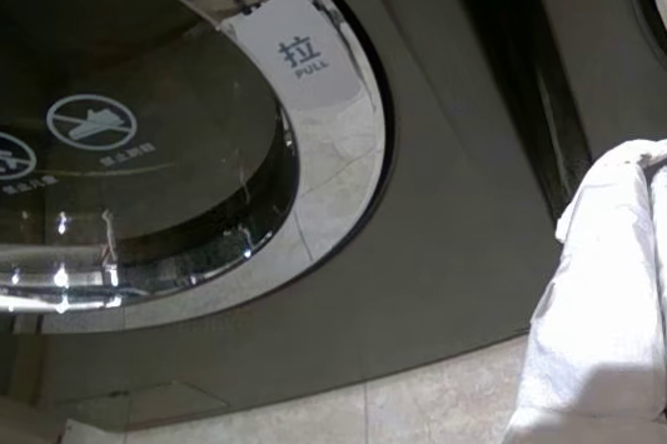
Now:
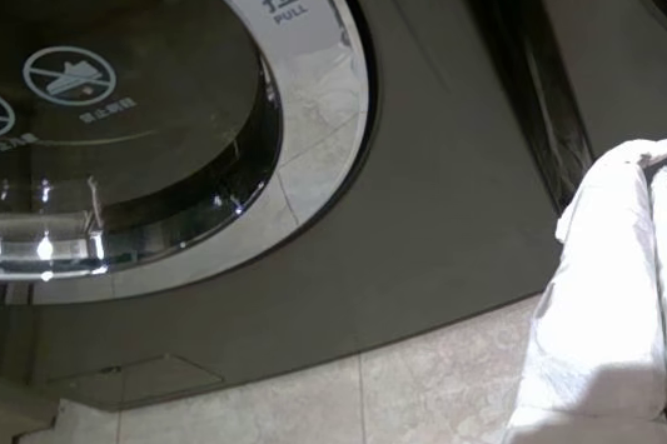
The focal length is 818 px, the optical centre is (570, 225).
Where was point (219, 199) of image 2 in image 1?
[232, 233]
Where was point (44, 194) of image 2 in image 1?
[60, 225]
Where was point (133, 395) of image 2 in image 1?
[139, 417]
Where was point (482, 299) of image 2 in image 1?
[489, 332]
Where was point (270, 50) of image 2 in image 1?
[290, 102]
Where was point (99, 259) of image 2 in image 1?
[113, 290]
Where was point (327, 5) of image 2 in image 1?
[347, 60]
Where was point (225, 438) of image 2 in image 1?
out of view
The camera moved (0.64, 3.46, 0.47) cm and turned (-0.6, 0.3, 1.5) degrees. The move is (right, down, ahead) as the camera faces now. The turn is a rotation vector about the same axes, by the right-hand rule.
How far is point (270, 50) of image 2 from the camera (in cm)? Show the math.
In image 1: (290, 102)
Lens distortion: small
Without the rotation = (290, 102) rotated by (0.6, -0.3, -1.5) degrees = (282, 100)
Shift in y = 100 - 50 = 50 px
Pixels from centre = 100 - 225 = -125 px
Depth = (focal length × move down - pixels from centre × move ahead) / shift = (818 × 3.46 - (-125) × 0.47) / 50 = (2830.28 - (-58.75)) / 50 = 2889.03 / 50 = 57.8 cm
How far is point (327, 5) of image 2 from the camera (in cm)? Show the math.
In image 1: (347, 60)
Lens distortion: small
Without the rotation = (347, 60) rotated by (0.6, -0.3, -1.5) degrees = (338, 57)
Shift in y = 57 - 5 = 52 px
Pixels from centre = 57 - 225 = -168 px
Depth = (focal length × move down - pixels from centre × move ahead) / shift = (818 × 3.46 - (-168) × 0.47) / 52 = (2830.28 - (-78.96)) / 52 = 2909.24 / 52 = 55.9 cm
